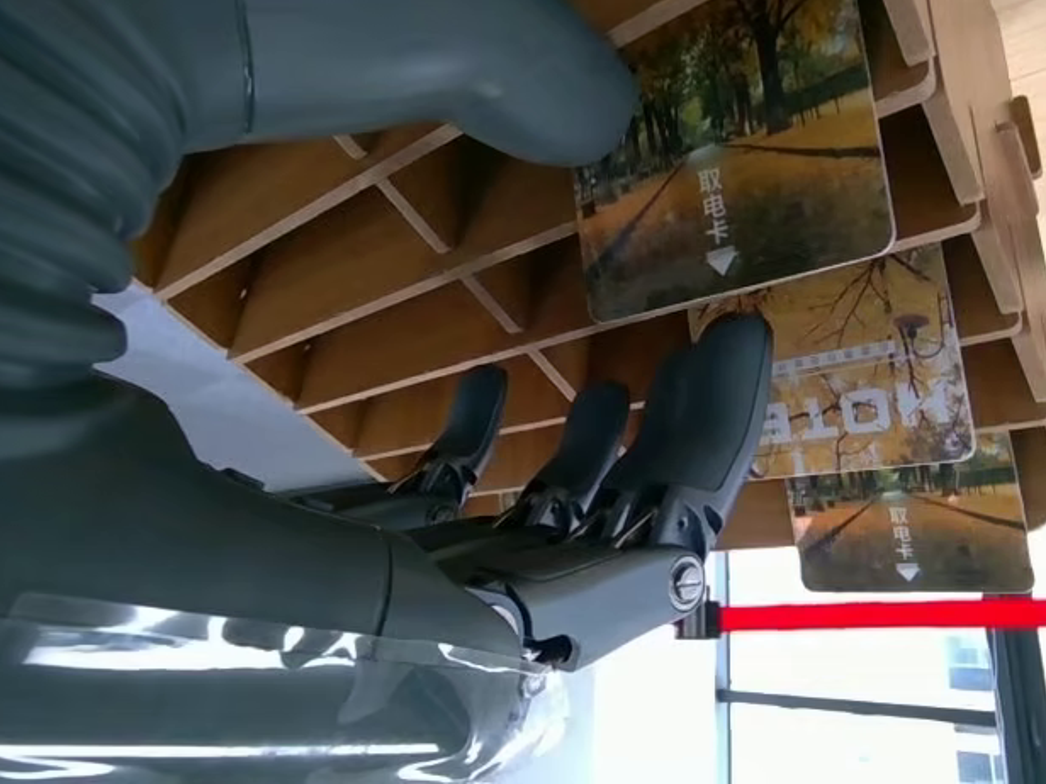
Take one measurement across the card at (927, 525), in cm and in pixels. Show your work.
Physical span ≈ 5.2 cm
Opposite edges: (798, 549), (1022, 509)
Apparent span = sqrt((1022 - 798)^2 + (549 - 509)^2) = 228 px
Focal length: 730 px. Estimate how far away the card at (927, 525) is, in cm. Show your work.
Depth = focal length * physical span / apparent span = 730 * 5.2 / 228 = 16.6 cm
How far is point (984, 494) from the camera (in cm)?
16.7
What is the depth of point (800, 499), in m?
0.189
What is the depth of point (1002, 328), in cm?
13.1
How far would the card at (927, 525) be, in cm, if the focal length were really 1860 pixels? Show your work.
Depth = focal length * physical span / apparent span = 1860 * 5.2 / 228 = 42.4 cm
